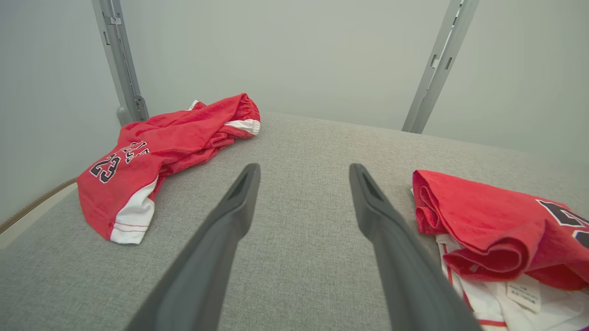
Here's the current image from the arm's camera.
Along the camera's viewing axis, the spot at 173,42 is seven hundred fifteen millimetres out.
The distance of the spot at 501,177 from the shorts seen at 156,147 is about five hundred five millimetres.
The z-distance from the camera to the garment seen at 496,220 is two hundred nineteen millimetres.
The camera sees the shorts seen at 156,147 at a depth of two hundred sixty-one millimetres.
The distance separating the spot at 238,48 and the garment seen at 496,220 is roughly seven hundred forty-three millimetres.
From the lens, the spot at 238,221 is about seventy-eight millimetres away.
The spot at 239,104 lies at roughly three hundred sixty millimetres from the camera.
